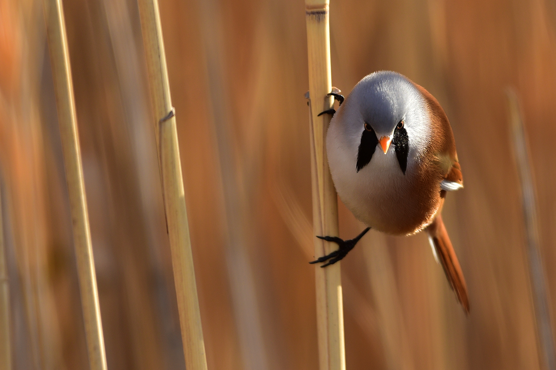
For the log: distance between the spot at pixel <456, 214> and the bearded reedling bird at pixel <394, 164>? 9.9 cm
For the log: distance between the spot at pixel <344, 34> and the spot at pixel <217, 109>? 7.5 cm
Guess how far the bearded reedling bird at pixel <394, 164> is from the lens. 28.2 cm
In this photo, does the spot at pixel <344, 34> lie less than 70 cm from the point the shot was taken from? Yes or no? Yes
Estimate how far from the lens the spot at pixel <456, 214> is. 36.6 cm
